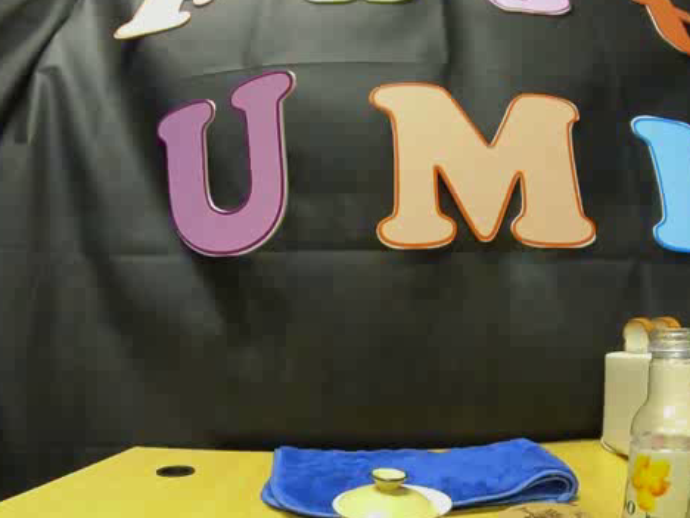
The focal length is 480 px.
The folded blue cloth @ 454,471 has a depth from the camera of 42.5 cm.
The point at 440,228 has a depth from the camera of 68.0 cm.
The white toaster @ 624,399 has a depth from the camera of 52.1 cm.
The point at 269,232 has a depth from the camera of 68.5 cm.
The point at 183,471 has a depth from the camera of 52.9 cm.
